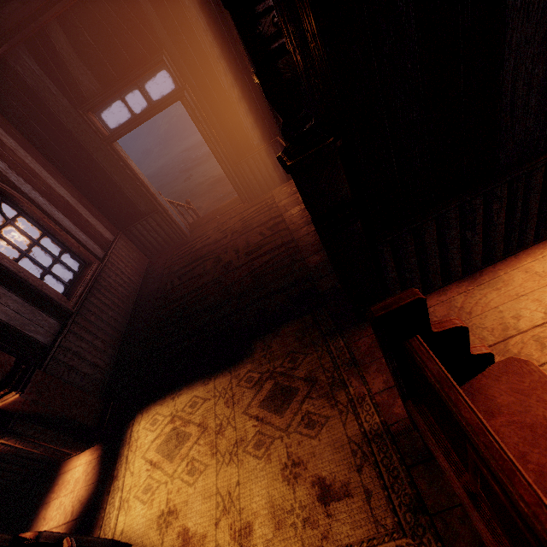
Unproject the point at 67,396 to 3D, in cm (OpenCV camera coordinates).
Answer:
(-213, 127, 283)

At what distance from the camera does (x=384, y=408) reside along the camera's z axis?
205 centimetres

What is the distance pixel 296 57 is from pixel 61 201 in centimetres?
472

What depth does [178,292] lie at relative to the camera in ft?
14.9

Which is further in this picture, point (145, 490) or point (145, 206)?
point (145, 206)

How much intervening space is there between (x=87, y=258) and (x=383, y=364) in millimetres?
4679

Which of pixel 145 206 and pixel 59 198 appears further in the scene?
pixel 145 206

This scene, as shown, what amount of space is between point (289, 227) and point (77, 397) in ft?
11.4

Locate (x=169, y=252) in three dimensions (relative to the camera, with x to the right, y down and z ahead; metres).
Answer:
(-2.27, -0.46, 5.97)

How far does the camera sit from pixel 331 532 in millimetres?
1684

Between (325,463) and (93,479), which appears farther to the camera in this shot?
(93,479)

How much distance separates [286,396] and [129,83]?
5.17 metres

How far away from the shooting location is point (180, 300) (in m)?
4.34

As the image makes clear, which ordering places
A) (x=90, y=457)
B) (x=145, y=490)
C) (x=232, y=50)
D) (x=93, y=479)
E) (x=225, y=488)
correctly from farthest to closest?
(x=232, y=50) → (x=90, y=457) → (x=93, y=479) → (x=145, y=490) → (x=225, y=488)

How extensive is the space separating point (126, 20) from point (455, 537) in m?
6.50

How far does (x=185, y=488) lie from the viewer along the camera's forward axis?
226 centimetres

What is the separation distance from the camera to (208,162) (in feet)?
48.1

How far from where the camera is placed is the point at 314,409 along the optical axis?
2236mm

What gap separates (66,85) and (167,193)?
33.4 feet

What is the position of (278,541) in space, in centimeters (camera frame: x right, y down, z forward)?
(3, 173, 177)

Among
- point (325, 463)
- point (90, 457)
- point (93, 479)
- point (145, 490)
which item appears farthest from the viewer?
point (90, 457)

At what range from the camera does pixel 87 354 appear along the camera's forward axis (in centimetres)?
373

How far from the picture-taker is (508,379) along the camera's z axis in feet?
4.63
